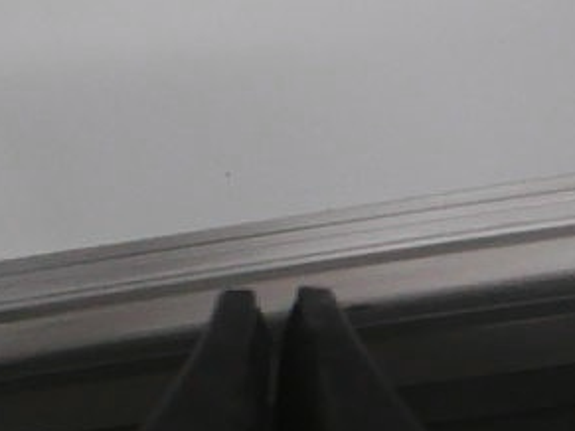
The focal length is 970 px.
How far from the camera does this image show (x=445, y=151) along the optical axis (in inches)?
7.15

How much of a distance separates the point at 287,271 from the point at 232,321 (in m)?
0.075

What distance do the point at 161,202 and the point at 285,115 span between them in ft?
0.095

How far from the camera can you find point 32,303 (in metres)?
0.184

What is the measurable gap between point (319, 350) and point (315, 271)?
0.262 feet

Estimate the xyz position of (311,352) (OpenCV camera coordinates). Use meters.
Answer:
(0.002, 0.013, 0.098)

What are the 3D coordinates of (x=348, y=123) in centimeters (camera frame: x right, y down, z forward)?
(1.2, -1.7, 18.3)

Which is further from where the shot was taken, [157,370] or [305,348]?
[157,370]

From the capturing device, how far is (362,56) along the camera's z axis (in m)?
0.183

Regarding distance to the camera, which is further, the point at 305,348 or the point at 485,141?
the point at 485,141

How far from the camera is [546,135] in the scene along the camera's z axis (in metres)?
0.180

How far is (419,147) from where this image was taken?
18.2 cm

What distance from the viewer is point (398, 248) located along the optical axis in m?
0.178

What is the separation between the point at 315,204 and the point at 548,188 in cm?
4.3

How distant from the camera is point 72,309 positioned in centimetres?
18.0

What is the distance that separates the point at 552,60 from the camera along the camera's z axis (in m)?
0.179

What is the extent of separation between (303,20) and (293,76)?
11mm

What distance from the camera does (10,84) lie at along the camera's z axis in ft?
0.620

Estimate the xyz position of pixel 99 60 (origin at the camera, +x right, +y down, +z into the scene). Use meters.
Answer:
(-0.037, -0.030, 0.187)

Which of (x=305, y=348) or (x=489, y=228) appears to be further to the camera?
(x=489, y=228)

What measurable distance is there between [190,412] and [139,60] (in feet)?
0.367
